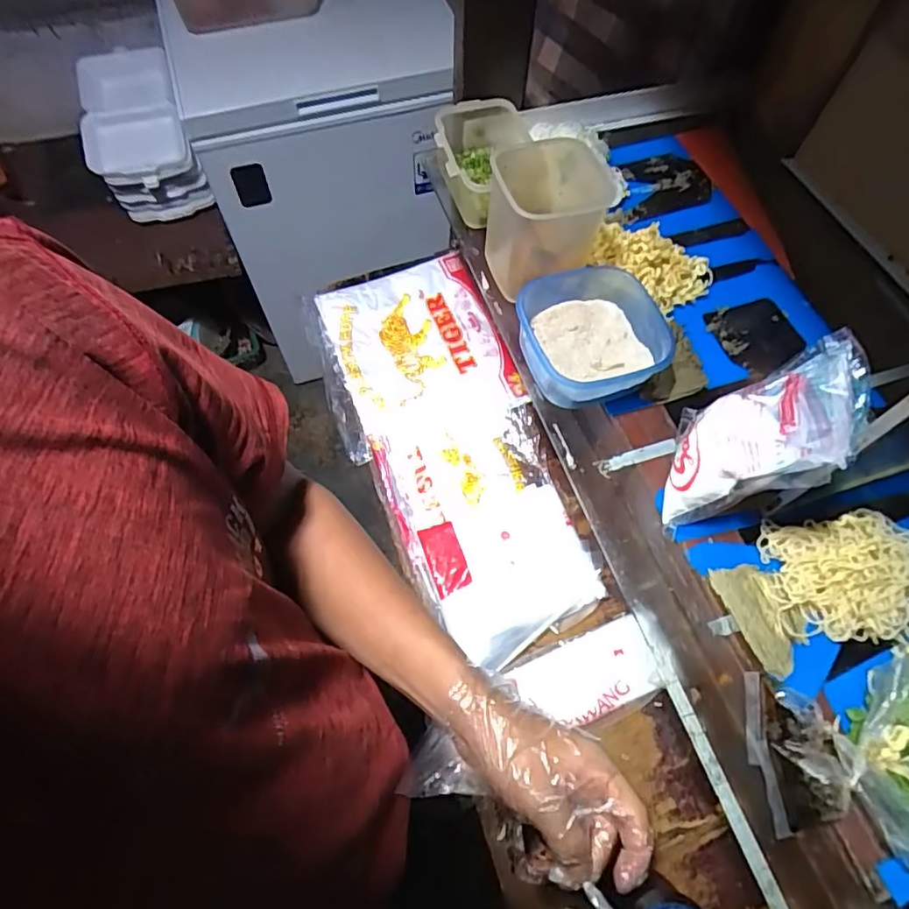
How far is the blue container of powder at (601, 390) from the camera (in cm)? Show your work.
Edge pixels: (524, 360), (657, 306)
Physical size ≈ 13.0 cm
Apparent size = √((657 - 524)² + (360 - 306)²) = 144 px
Focal length ≈ 570 px
Depth = focal length × physical size / apparent size = 570 × 13.0 / 144 = 51.5 cm
